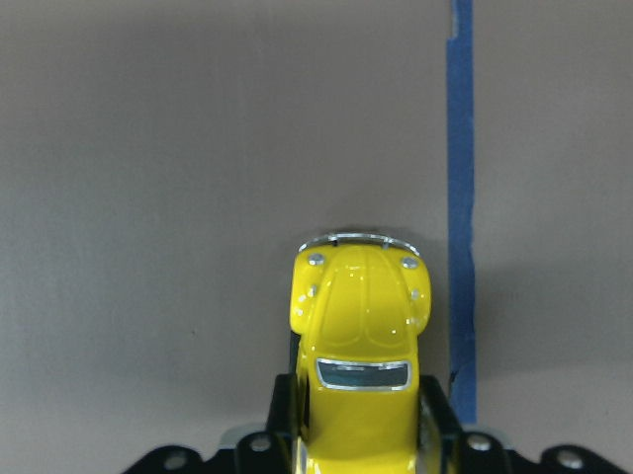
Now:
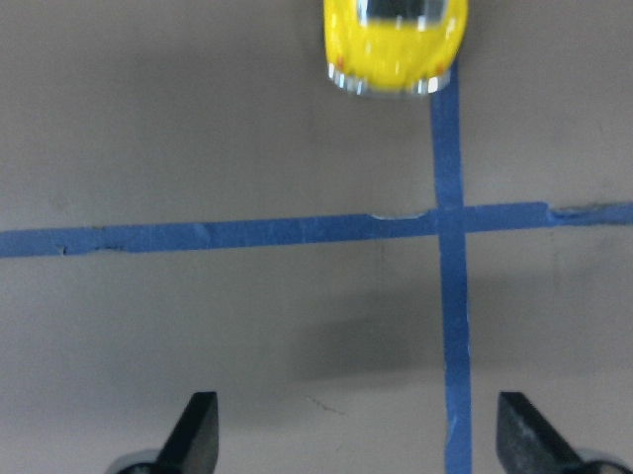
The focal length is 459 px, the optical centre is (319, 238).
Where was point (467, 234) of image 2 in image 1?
out of view
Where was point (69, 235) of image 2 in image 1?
out of view
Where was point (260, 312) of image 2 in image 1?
out of view
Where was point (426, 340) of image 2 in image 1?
out of view
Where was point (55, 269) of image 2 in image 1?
out of view
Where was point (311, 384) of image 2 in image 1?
out of view
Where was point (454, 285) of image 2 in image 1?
out of view
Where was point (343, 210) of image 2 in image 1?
out of view
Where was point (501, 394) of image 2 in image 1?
on the gripper
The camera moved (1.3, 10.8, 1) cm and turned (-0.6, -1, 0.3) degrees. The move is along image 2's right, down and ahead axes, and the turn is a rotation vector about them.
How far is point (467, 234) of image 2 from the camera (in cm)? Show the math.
In image 1: out of view, so can't triangulate
Estimated depth ~ 17.5 cm
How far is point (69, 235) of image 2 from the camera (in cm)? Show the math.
In image 1: out of view, so can't triangulate
Estimated depth ~ 17.0 cm
